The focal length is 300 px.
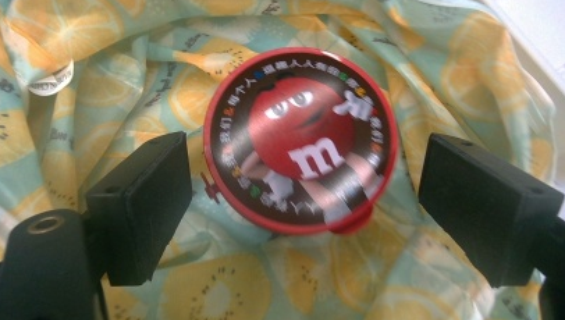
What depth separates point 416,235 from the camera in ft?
0.401

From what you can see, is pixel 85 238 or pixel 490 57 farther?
pixel 490 57

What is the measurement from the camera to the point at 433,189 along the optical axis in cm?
9.6

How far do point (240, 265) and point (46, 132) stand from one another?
0.098 meters

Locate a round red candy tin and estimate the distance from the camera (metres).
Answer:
(301, 139), 0.085 metres

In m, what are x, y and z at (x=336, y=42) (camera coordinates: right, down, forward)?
(0.032, -0.070, 0.179)

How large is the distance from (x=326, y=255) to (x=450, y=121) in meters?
0.090

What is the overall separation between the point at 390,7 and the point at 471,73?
0.051 meters

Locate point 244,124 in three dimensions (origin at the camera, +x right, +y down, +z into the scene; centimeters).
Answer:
(-1.1, -1.0, 8.6)

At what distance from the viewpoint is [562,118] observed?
0.156 metres

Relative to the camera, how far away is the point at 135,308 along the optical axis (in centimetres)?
11.7

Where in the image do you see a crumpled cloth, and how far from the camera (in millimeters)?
(436, 81), 152 millimeters

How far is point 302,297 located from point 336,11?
15.2cm

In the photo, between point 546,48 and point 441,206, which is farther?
point 546,48

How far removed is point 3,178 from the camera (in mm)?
104

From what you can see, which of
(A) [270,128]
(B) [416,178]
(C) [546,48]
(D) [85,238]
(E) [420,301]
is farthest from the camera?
(C) [546,48]

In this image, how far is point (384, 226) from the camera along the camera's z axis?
6.18 inches

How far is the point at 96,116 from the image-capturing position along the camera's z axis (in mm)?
146

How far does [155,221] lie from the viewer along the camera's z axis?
0.081 meters
